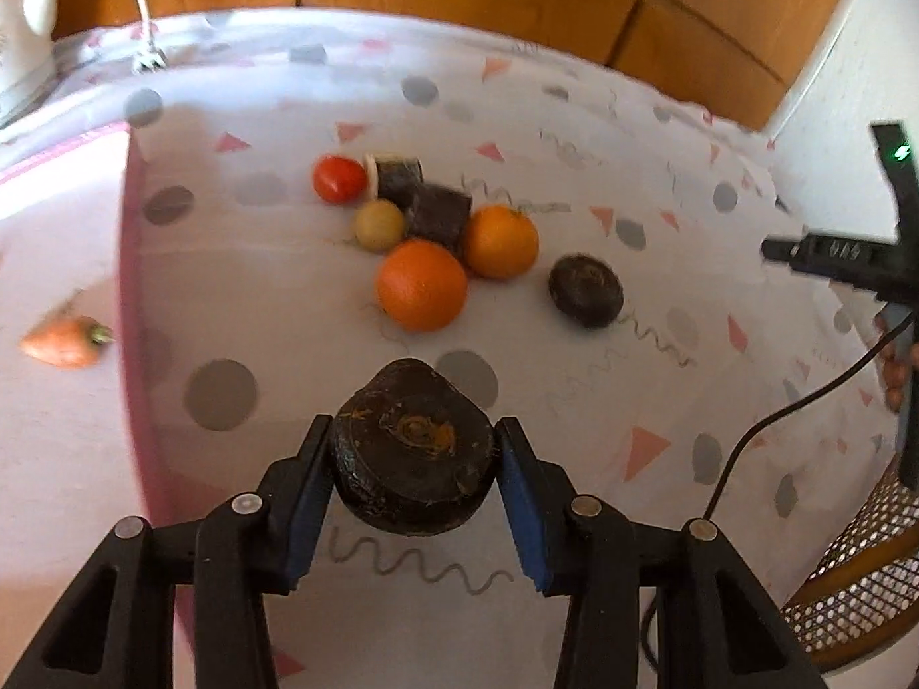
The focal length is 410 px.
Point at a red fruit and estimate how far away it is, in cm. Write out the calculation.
Position in the image: (338, 180)
Edges: (312, 179), (367, 179)
Size in pixels = 367 - 312 = 55 px
Physical size: about 3.0 cm
Distance from the camera = focal length * physical size / size in pixels = 410 * 3.0 / 55 = 22.4 cm
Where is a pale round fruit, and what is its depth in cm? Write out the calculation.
Position in the image: (378, 225)
Edges: (360, 245), (397, 208)
Size in pixels = sqrt((397 - 360)^2 + (245 - 208)^2) = 52 px
Physical size: about 2.6 cm
Distance from the camera = focal length * physical size / size in pixels = 410 * 2.6 / 52 = 20.5 cm
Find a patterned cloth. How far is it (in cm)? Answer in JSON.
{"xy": [260, 306], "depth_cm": 17.5}
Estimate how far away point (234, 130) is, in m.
0.241
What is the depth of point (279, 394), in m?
0.155
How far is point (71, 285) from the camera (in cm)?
15.3
